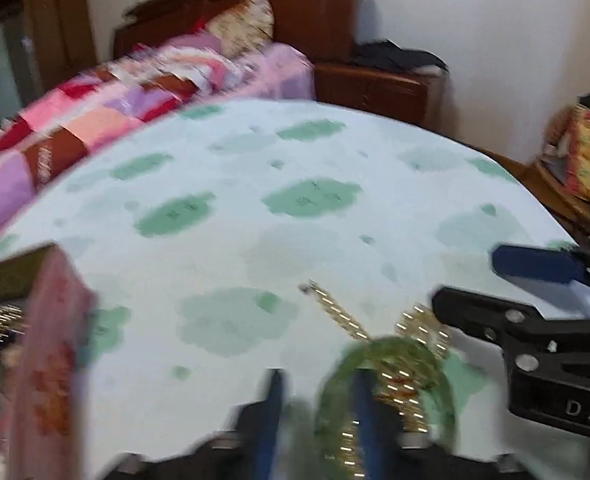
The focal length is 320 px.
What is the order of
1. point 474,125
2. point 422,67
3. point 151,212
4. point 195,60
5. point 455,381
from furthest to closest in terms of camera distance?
point 474,125
point 422,67
point 195,60
point 151,212
point 455,381

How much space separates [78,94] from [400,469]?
1.339 meters

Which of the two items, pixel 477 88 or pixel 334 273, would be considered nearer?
pixel 334 273

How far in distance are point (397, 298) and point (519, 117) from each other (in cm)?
163.7

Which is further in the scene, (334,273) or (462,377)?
(334,273)

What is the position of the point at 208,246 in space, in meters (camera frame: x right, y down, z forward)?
(-0.057, 0.003, 0.209)

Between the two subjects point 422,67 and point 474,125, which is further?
point 474,125

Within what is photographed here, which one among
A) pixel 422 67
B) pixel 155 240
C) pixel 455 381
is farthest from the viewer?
pixel 422 67

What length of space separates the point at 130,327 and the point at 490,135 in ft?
5.751

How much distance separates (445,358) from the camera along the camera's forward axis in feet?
0.436

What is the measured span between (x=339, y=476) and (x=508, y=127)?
68.44 inches

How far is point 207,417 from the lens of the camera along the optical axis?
12.3 cm

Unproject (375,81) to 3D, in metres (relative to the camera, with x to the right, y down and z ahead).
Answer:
(0.322, -0.684, 1.225)

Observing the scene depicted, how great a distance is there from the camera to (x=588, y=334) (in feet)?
0.224

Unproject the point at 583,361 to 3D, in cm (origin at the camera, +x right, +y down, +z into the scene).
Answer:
(8.3, 3.0, 6.0)

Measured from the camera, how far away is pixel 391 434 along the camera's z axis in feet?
0.237

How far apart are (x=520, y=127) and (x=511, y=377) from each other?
67.30 inches

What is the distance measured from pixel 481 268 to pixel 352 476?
140 mm

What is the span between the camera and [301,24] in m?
1.319

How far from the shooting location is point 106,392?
0.133 meters

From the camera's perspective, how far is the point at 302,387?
0.132 metres

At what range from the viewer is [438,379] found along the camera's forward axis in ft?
0.374

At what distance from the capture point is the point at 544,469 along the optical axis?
0.081 meters
